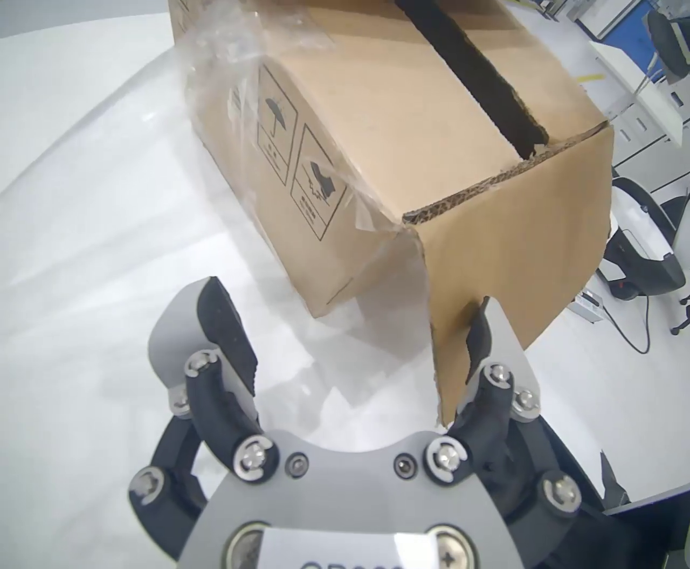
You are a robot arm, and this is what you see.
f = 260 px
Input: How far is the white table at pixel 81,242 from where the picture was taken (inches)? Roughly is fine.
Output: 8 inches
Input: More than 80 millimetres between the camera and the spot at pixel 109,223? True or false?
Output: True
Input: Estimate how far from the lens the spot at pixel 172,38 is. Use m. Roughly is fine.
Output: 0.28 metres
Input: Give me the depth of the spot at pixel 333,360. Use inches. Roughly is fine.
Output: 9 inches
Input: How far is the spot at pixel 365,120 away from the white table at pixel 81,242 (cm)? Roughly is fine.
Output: 24 centimetres
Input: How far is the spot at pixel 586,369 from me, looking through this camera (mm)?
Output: 1216 millimetres
